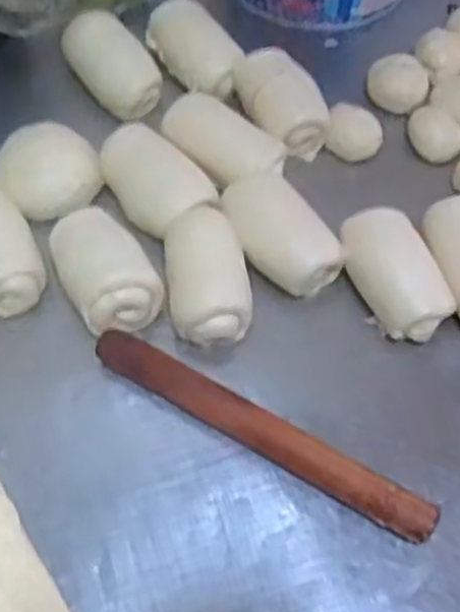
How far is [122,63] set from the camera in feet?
2.17

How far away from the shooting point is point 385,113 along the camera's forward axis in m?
0.69

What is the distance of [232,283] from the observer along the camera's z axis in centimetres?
56.6

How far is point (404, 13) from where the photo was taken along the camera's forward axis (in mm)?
757

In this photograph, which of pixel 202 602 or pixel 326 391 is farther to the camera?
pixel 326 391

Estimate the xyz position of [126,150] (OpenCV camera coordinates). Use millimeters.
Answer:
(-78, -116, 623)

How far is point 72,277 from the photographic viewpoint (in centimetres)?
56.2

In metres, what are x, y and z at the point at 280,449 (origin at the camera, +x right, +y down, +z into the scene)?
(0.032, 0.092, 0.514)

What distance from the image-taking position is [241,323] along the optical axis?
22.21 inches

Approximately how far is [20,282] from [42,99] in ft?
0.79

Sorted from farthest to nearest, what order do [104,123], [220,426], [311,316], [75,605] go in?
[104,123]
[311,316]
[220,426]
[75,605]

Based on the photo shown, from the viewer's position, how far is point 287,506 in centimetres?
50.6

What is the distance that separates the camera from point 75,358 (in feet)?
1.85

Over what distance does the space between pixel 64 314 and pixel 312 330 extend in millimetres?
177

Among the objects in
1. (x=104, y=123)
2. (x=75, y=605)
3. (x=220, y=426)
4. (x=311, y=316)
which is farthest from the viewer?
(x=104, y=123)

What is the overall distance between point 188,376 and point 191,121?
21.8 cm

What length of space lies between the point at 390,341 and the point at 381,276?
46 millimetres

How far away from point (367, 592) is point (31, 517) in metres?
0.21

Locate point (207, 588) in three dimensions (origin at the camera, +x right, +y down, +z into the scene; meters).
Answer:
(-0.014, 0.171, 0.484)

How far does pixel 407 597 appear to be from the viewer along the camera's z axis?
1.575 ft

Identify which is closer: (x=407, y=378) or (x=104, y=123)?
(x=407, y=378)

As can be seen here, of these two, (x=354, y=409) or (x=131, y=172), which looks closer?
(x=354, y=409)
